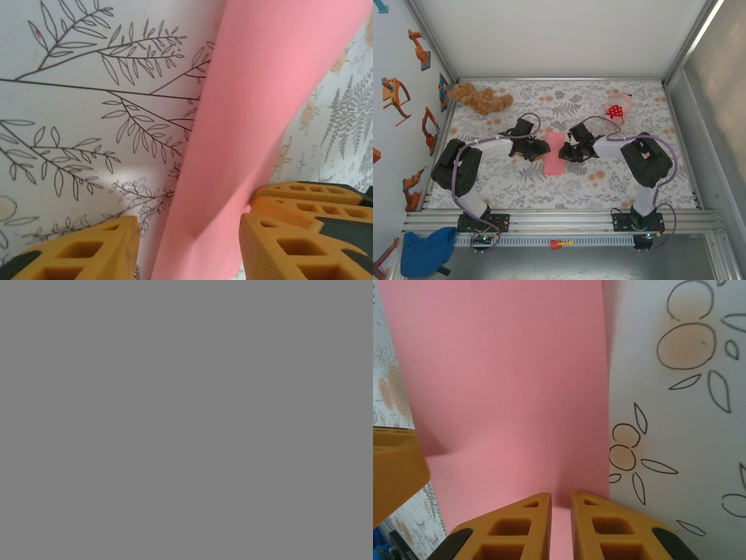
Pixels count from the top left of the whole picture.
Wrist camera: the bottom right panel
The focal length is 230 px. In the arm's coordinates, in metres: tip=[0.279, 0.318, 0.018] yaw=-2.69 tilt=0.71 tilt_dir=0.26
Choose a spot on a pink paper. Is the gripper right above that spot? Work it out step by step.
Pink paper: at (501, 378)
Where the gripper would land: (562, 502)
Gap right in the image ≈ -0.027 m
Gap up in the image ≈ 0.048 m
Image right, in the arm's axes = (cos(yaw), sin(yaw)) = (cos(-2.69), sin(-2.69)) = (-0.900, -0.436)
Image up, in the arm's axes = (-sin(yaw), cos(yaw)) = (0.436, -0.900)
Move = gap right × image right + gap up × image up = -0.027 × (-0.900, -0.436) + 0.048 × (0.436, -0.900) = (0.045, -0.031) m
Target = tip + move = (0.279, 0.318) + (0.045, -0.031) = (0.324, 0.287) m
Distance to move = √(0.045² + (-0.031)²) = 0.055 m
Lined up (within 0.02 m)? 0.055 ≥ 0.02, so no
